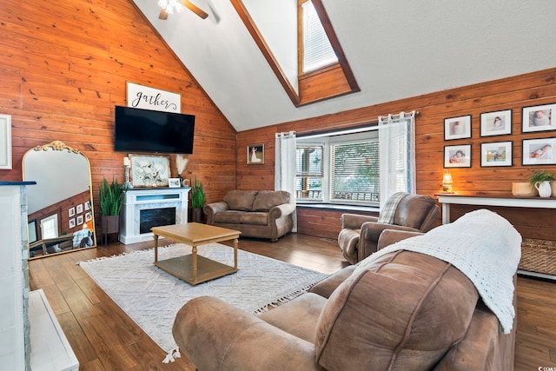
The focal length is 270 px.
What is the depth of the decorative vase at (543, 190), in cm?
279.5
